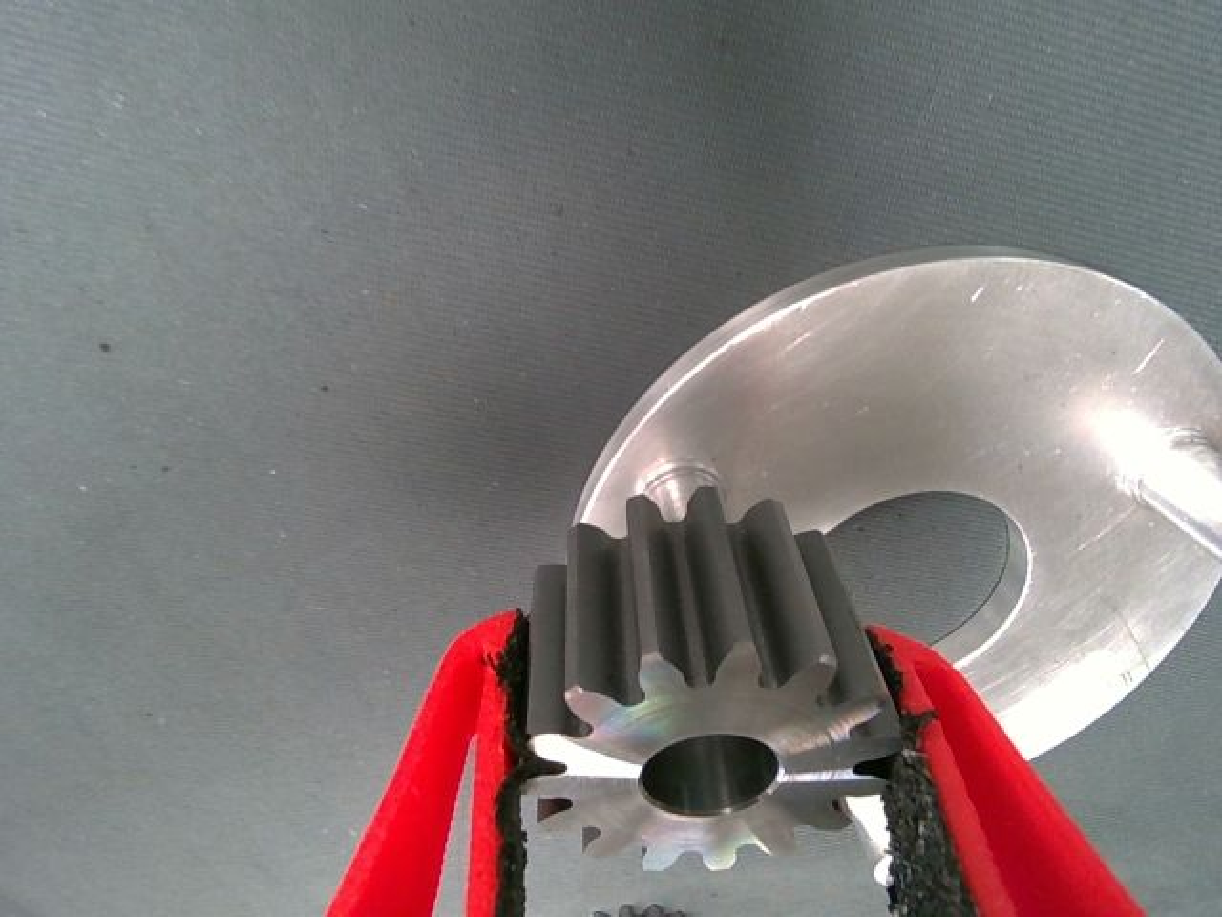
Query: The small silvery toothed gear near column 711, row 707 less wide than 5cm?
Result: yes
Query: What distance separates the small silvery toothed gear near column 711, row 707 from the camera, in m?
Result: About 0.074m from the camera.
